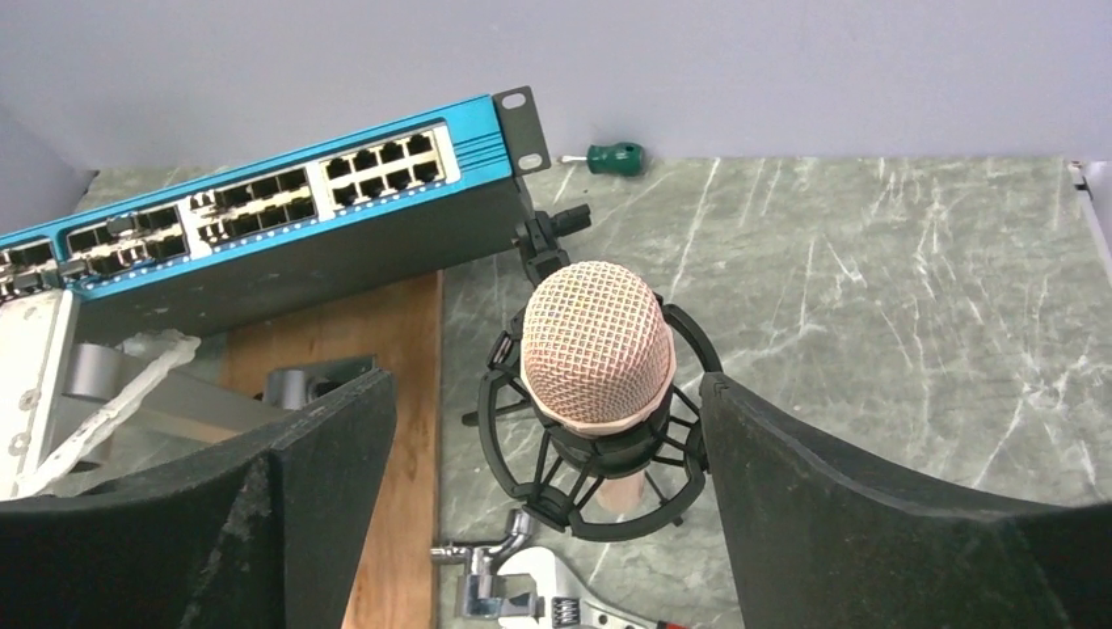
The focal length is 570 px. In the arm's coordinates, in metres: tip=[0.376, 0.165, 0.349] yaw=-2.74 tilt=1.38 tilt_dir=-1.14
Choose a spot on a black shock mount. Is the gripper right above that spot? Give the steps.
Black shock mount: pixel (489, 435)
Where the gripper would land: (562, 417)
Offset right in the picture: about -0.035 m
Offset up in the picture: about 0.007 m (measured in the arm's xy plane; from this camera angle, the point appears below the landing spot)
Picture right, in the arm's axes = (cos(yaw), sin(yaw)) = (cos(-2.74), sin(-2.74)) = (-0.920, -0.391)
Picture up, in the arm's axes = (-sin(yaw), cos(yaw)) = (0.391, -0.920)
Move = offset right * picture right + offset up * picture up = -0.035 * (-0.920, -0.391) + 0.007 * (0.391, -0.920) = (0.035, 0.007) m
Goal = tip + move = (0.376, 0.165) + (0.035, 0.007) = (0.411, 0.172) m
Length of the move = sqrt(0.035^2 + 0.007^2) = 0.036 m
Lined up (within 0.02 m)? 0.036 >= 0.02, so no
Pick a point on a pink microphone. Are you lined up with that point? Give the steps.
Pink microphone: pixel (597, 347)
Where the gripper would land: (562, 417)
Offset right in the picture: about 0.013 m
Offset up in the picture: about 0.011 m
Picture right, in the arm's axes = (cos(yaw), sin(yaw)) = (cos(-2.74), sin(-2.74)) = (-0.920, -0.391)
Picture up, in the arm's axes = (-sin(yaw), cos(yaw)) = (0.391, -0.920)
Move = offset right * picture right + offset up * picture up = 0.013 * (-0.920, -0.391) + 0.011 * (0.391, -0.920) = (-0.008, -0.015) m
Goal = tip + move = (0.376, 0.165) + (-0.008, -0.015) = (0.368, 0.150) m
Length of the move = sqrt((-0.008)^2 + (-0.015)^2) = 0.017 m
Lined up (within 0.02 m)? 0.017 < 0.02, so yes
